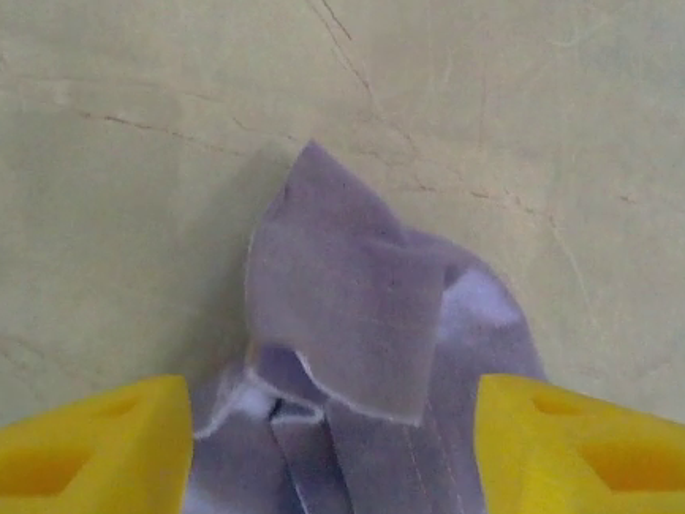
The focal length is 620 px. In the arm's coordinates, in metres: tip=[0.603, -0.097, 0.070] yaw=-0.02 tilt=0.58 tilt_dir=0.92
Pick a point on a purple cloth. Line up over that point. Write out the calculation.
Purple cloth: at (334, 446)
Where the gripper would land: (263, 343)
Error right in the picture ≈ 0.011 m
Error up in the picture ≈ -0.019 m
Picture right, in the arm's axes = (cos(yaw), sin(yaw)) = (cos(-0.02), sin(-0.02)) = (1.000, -0.020)
Picture up, in the arm's axes = (-sin(yaw), cos(yaw)) = (0.020, 1.000)
Move = error right * picture right + error up * picture up = 0.011 * (1.000, -0.020) + (-0.019) * (0.020, 1.000) = (0.011, -0.019) m
New position = tip + move = (0.603, -0.097) + (0.011, -0.019) = (0.614, -0.116) m
Distance to move = sqrt(0.011^2 + (-0.019)^2) = 0.022 m
Lined up to begin with (within 0.02 m)? 0.022 >= 0.02, so no
